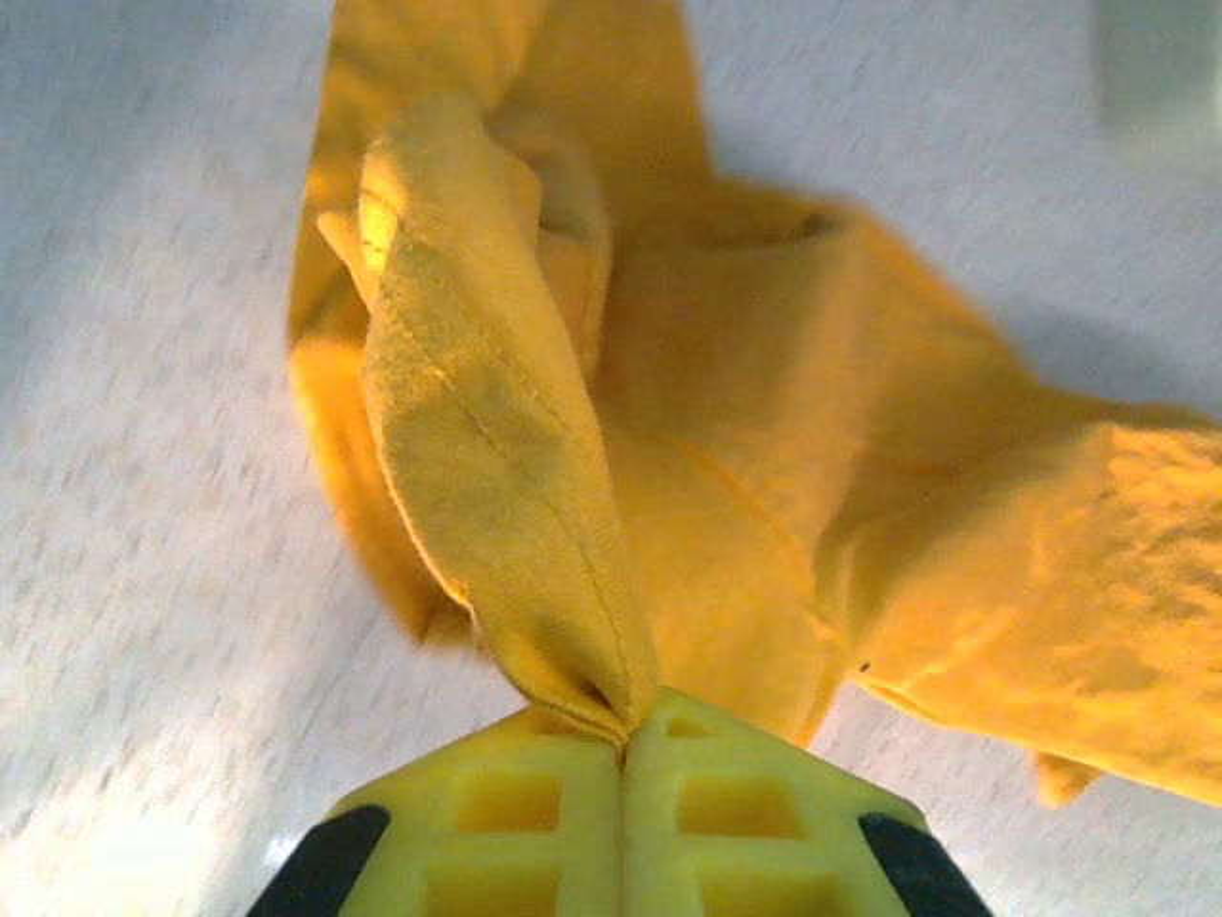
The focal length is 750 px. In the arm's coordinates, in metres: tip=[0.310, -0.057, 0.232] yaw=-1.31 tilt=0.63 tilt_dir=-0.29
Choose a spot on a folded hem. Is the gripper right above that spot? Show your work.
Folded hem: at (487, 440)
Spot straight below the gripper: (431, 573)
Gap right in the picture ~ -0.016 m, ignoring height (the point only appears right of the landing spot because of the viewpoint)
Gap up in the picture ~ 0.036 m
Picture right, in the arm's axes = (cos(yaw), sin(yaw)) = (cos(-1.31), sin(-1.31)) = (0.258, -0.966)
Picture up, in the arm's axes = (-sin(yaw), cos(yaw)) = (0.966, 0.258)
Move = gap right * picture right + gap up * picture up = -0.016 * (0.258, -0.966) + 0.036 * (0.966, 0.258) = (0.031, 0.025) m
Target = tip + move = (0.310, -0.057) + (0.031, 0.025) = (0.341, -0.032) m
Length of the move = sqrt(0.031**2 + 0.025**2) = 0.040 m
Lined up (within 0.02 m)? 0.040 >= 0.02, so no
